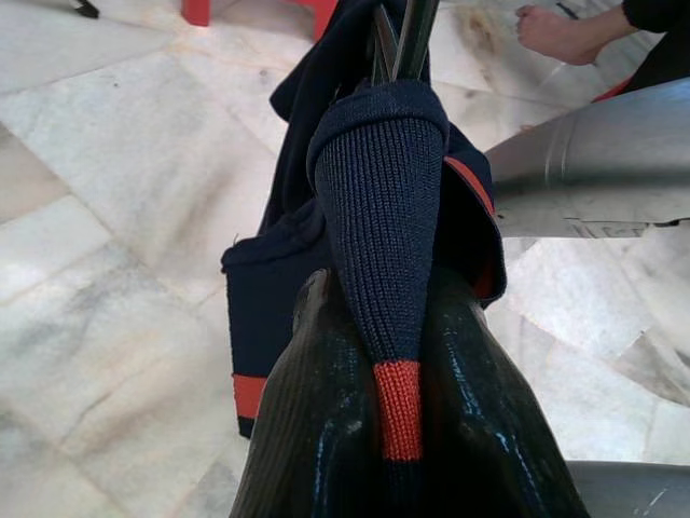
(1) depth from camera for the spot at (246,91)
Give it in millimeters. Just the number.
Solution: 891
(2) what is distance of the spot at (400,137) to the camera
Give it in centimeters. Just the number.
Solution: 7.4
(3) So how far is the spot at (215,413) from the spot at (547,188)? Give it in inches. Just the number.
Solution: 24.0
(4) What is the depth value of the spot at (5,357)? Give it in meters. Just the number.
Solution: 0.656
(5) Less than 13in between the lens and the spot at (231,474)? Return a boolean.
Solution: False
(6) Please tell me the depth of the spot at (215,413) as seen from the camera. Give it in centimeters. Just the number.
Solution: 70.0
